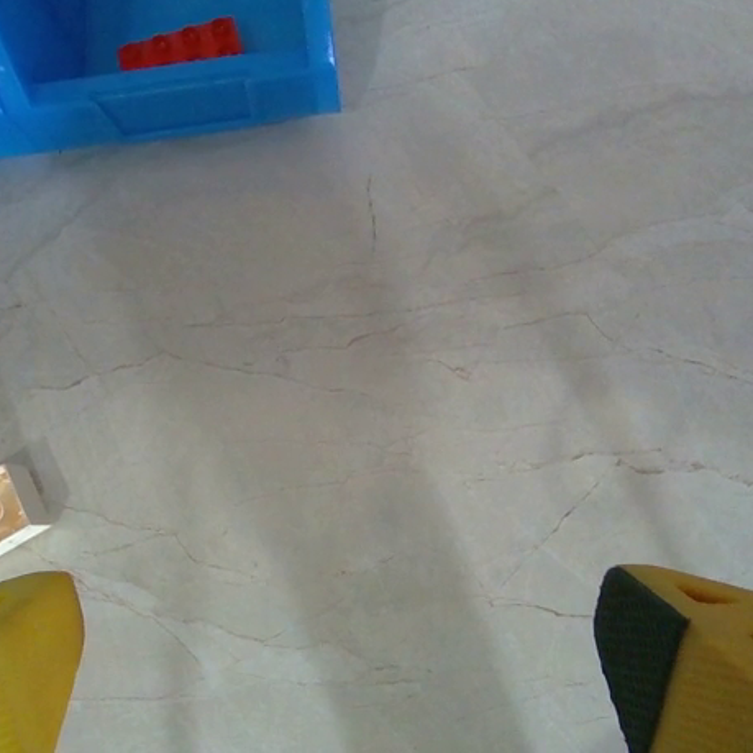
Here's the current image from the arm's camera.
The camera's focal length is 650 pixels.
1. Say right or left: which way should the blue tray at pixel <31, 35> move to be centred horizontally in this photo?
Right.
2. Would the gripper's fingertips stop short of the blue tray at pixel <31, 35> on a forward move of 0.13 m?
Yes.
